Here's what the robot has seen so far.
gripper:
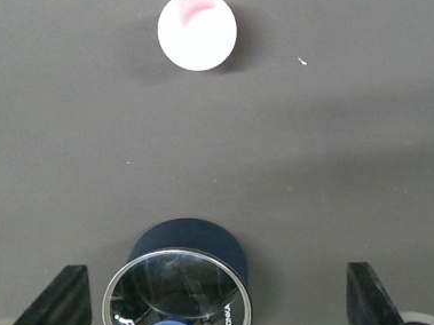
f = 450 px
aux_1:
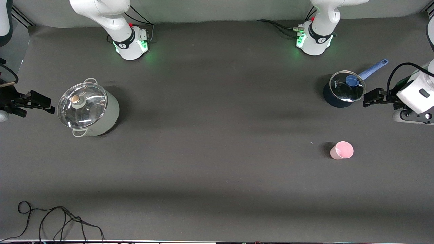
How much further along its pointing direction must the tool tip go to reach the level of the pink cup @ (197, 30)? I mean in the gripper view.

13.8 inches

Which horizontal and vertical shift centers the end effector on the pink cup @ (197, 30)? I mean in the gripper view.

1.8 inches to the left / 5.5 inches up

